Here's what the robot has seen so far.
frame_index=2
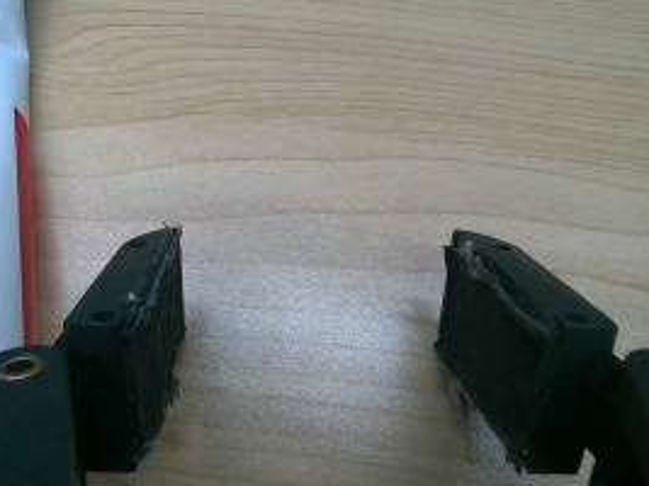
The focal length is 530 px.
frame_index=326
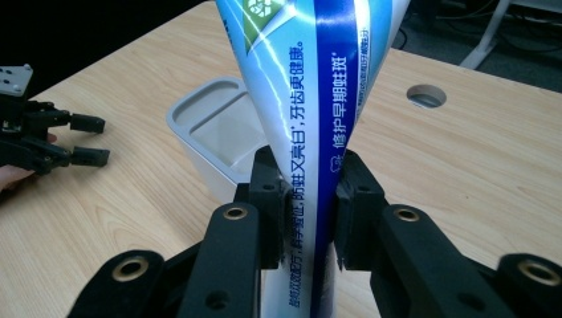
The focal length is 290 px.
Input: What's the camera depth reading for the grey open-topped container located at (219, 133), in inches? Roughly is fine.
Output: 10
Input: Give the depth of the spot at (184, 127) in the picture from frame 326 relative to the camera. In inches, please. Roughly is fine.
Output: 9
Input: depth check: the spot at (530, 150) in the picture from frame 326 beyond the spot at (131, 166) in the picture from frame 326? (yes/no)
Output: no
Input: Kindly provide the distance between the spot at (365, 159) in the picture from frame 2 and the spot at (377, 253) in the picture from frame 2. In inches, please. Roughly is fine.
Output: 1
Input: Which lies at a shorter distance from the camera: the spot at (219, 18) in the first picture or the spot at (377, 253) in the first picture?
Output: spot at (377, 253) in the first picture
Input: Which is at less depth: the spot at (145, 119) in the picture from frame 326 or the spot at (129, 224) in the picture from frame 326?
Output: spot at (129, 224) in the picture from frame 326
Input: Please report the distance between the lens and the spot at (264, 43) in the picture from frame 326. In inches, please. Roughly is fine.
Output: 3
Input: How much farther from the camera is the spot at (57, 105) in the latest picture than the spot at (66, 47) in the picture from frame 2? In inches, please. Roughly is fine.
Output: 13
